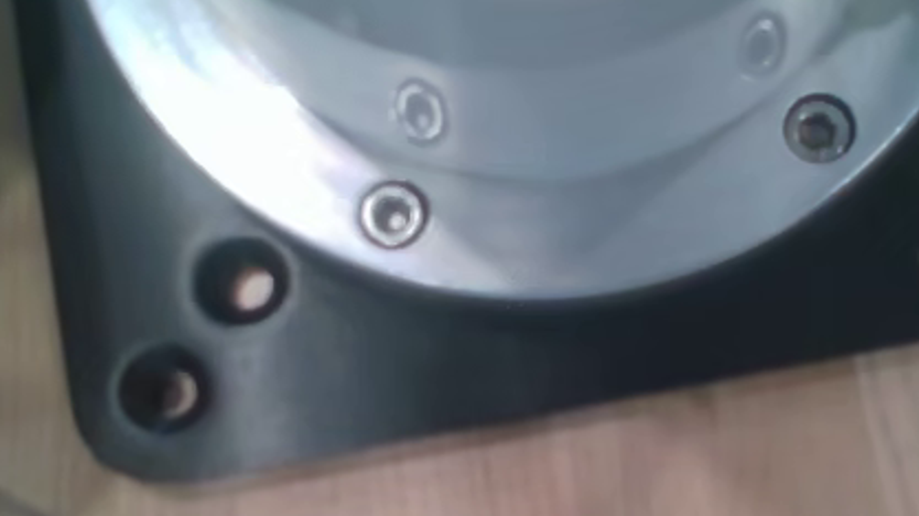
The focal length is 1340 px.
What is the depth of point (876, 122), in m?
0.159
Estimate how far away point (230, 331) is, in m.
0.178
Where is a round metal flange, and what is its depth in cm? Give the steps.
Pixel: (600, 212)
Edges: (115, 58), (915, 118)
Span in the image = sqrt((915 - 115)^2 + (118 - 58)^2) = 802 px
Physical span ≈ 9.8 cm
Distance from the camera = focal length * physical span / span in the image = 1340 * 9.8 / 802 = 16.4 cm
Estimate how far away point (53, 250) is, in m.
0.180
